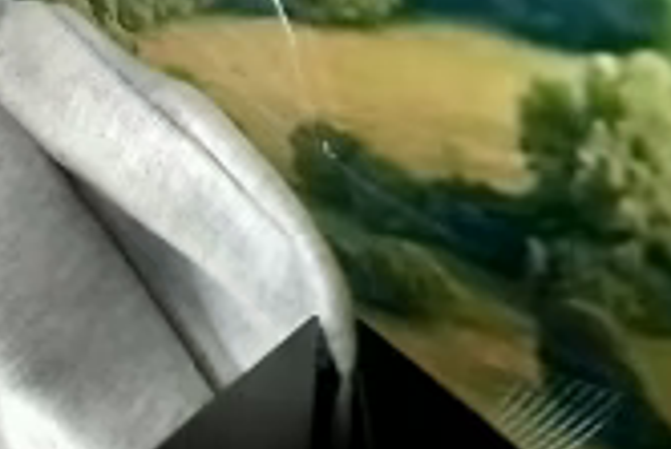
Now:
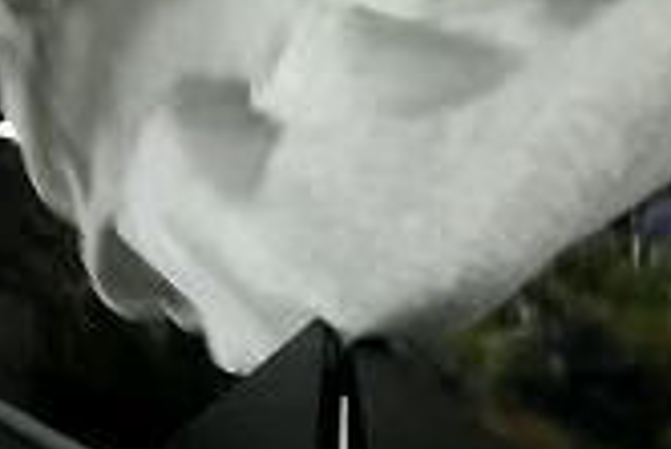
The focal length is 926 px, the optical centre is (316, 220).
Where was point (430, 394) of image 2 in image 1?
on the gripper
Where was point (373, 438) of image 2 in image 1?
on the gripper
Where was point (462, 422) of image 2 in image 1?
on the gripper
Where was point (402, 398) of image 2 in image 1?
on the gripper
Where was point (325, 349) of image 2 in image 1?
on the gripper
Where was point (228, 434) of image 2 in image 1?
on the gripper
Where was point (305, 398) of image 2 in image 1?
on the gripper
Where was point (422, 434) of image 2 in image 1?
on the gripper
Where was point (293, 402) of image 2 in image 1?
on the gripper
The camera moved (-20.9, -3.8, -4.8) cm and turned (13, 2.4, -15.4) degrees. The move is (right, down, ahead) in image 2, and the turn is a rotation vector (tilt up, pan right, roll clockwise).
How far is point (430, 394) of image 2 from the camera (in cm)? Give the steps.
Same point in image 1: it moves with the camera, so can't triangulate
Estimated depth ≈ 12.8 cm
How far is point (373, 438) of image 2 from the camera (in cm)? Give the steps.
Same point in image 1: it moves with the camera, so can't triangulate
Estimated depth ≈ 11.8 cm
